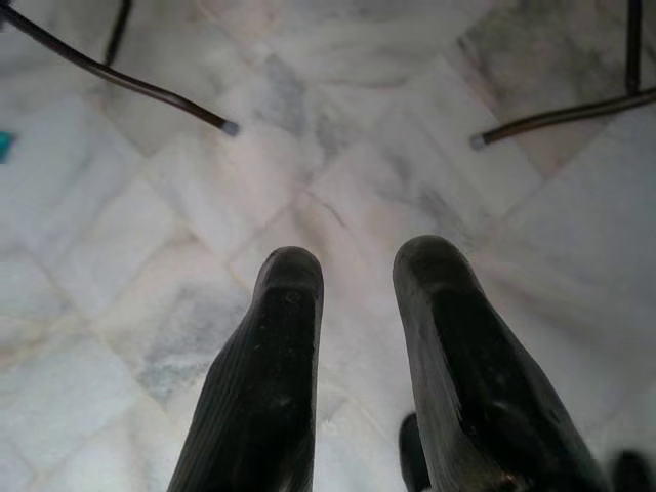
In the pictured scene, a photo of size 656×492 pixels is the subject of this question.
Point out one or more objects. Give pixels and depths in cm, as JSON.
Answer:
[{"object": "table leg", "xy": [112, 73], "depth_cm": 71.5}]

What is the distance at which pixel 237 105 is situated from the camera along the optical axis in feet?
2.719

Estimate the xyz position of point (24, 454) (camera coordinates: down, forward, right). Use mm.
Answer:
(358, 719, -534)

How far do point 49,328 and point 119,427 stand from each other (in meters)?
0.234

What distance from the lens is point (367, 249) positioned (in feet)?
2.348

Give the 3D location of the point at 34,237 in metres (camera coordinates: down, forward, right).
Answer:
(-0.022, 0.828, -0.597)

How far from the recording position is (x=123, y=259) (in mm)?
779

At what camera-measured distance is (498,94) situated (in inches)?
31.68

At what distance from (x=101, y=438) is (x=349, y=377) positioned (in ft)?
1.437

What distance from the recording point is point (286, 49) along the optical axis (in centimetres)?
85.2

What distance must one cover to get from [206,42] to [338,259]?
21.96 inches

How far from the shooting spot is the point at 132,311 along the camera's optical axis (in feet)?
2.456

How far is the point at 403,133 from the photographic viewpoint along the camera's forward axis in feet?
2.537

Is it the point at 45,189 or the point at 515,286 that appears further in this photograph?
the point at 45,189

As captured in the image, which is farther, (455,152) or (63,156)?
(63,156)

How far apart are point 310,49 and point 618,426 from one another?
856 millimetres

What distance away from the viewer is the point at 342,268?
2.341 feet

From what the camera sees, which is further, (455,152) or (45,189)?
(45,189)
